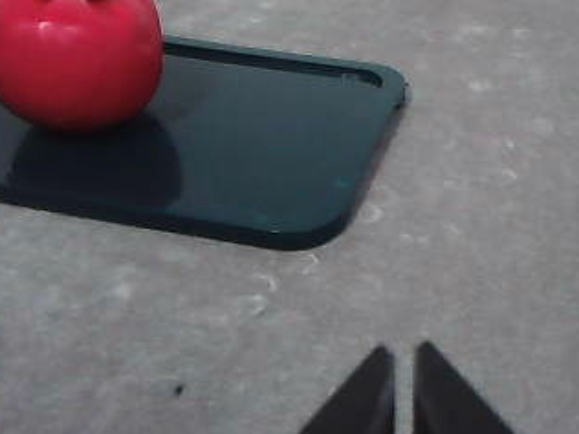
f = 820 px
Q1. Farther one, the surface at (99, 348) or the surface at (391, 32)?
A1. The surface at (391, 32).

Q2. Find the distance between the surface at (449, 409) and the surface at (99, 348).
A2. 21.5 cm.

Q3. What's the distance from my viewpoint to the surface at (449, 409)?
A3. 9.9 cm.

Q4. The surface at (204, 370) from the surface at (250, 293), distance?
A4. 4.0 cm.

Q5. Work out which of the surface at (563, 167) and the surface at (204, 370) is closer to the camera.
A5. The surface at (204, 370).

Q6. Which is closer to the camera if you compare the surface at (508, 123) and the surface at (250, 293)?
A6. The surface at (250, 293).

